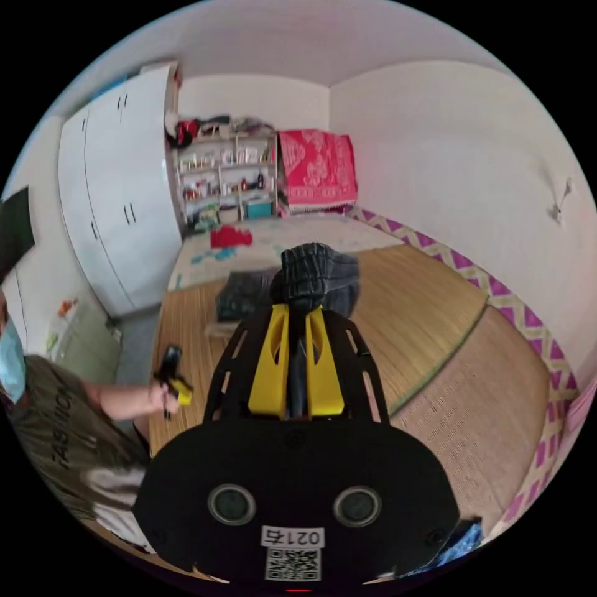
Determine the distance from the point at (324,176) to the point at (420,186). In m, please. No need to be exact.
Looks like 1.8m.
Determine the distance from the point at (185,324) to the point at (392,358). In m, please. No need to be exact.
Looks like 1.3m.
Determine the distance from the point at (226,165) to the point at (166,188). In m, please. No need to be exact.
Looks like 1.3m.
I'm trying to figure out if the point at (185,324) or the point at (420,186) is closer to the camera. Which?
Closer: the point at (185,324)
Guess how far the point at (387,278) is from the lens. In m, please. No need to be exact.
Depth: 1.5m.
